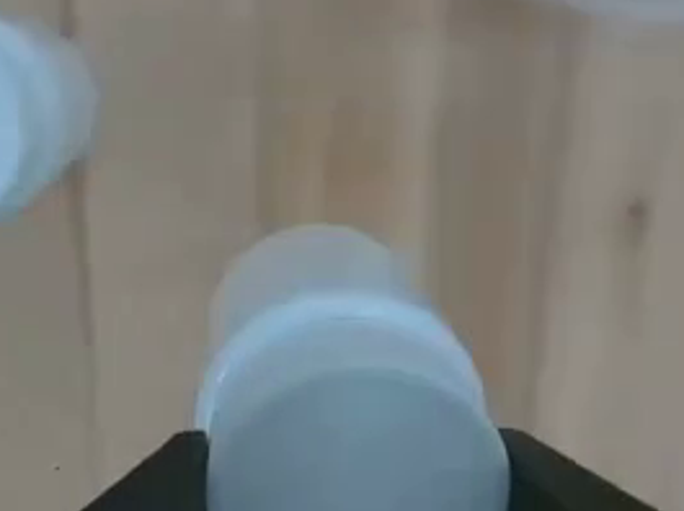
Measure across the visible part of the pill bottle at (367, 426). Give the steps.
Physical span ≈ 3.1 cm
Edges: (209, 449), (487, 410)
Span in the image = √((487 - 209)² + (449 - 410)²) = 281 px
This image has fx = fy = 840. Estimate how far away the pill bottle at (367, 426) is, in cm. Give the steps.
Distance = focal length · physical span / span in the image = 840 · 3.1 / 281 = 9.3 cm
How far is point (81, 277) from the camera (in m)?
0.221
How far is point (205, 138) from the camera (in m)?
0.212
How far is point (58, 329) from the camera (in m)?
0.225
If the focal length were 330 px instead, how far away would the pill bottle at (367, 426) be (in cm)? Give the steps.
Distance = focal length · physical span / span in the image = 330 · 3.1 / 281 = 3.6 cm
